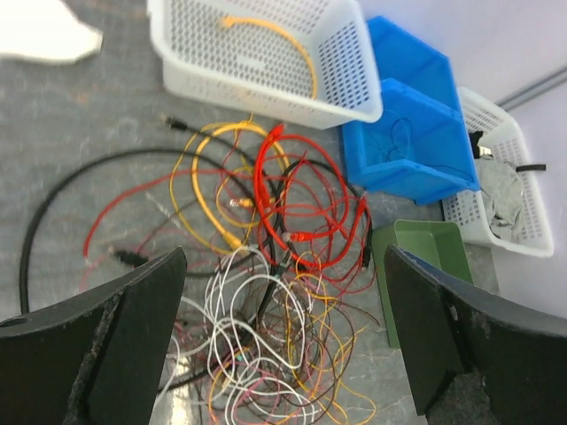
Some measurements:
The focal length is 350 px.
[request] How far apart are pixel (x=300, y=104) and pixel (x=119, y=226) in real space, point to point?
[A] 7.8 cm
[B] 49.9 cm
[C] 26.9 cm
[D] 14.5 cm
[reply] [C]
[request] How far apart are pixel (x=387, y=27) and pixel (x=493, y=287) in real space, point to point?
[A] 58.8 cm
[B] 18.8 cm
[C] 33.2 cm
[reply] [A]
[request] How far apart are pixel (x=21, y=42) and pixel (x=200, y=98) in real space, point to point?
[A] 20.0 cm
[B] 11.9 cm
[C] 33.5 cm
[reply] [A]
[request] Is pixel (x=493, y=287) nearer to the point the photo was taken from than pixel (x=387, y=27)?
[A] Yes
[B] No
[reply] [B]
